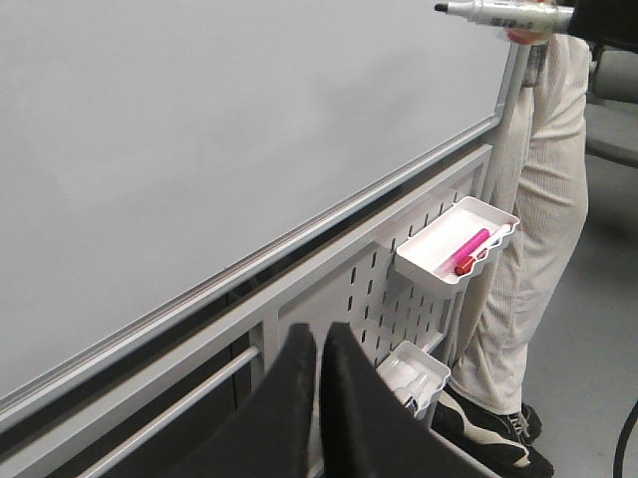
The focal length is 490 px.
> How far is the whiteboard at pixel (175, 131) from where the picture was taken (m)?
Depth: 0.283 m.
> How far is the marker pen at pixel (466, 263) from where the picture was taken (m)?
Depth: 0.624 m.
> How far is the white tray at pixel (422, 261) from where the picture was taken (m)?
Depth: 0.622 m.
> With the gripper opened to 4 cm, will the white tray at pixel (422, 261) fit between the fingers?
No.
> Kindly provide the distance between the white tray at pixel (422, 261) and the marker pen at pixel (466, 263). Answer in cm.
They're about 5.6 cm apart.
